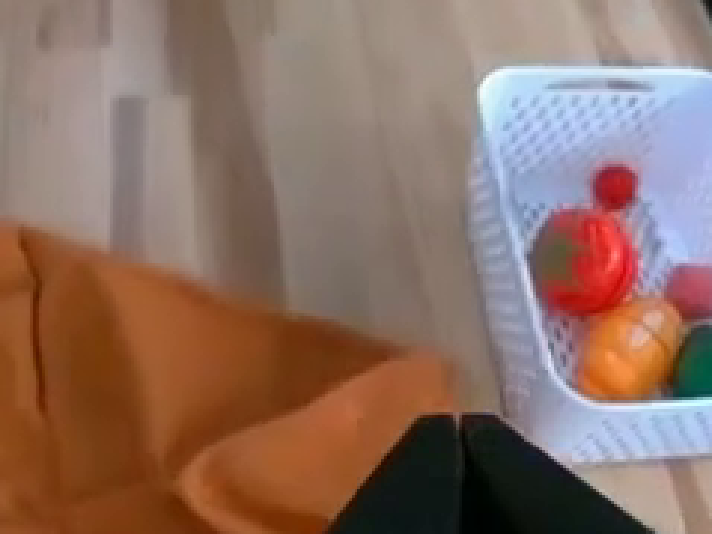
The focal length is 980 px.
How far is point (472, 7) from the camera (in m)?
0.644
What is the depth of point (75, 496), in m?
0.411
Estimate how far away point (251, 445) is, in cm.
38.4
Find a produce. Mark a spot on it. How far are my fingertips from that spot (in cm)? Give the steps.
Where the fingertips would meet: pixel (474, 453), depth ≈ 10.9 cm
Produce: pixel (633, 341), depth ≈ 46.9 cm
Ahead = object depth - fingertip depth = 46.9 - 10.9 = 36.0 cm
Right of the fingertips ≈ 11.2 cm
Down from the fingertips ≈ 0.7 cm
Straight-line distance = √(ahead² + right² + down²) = √(36.0² + 11.2² + 0.7²) = 37.7 cm
